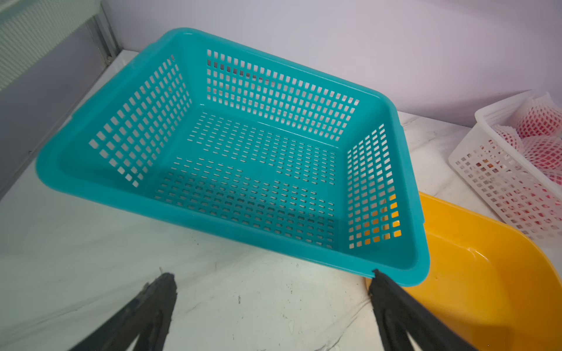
The physical width of the teal basket comes out to 36 centimetres.
The camera is separated from the teal basket by 33 centimetres.
The range from the camera to the yellow tub is 29 centimetres.
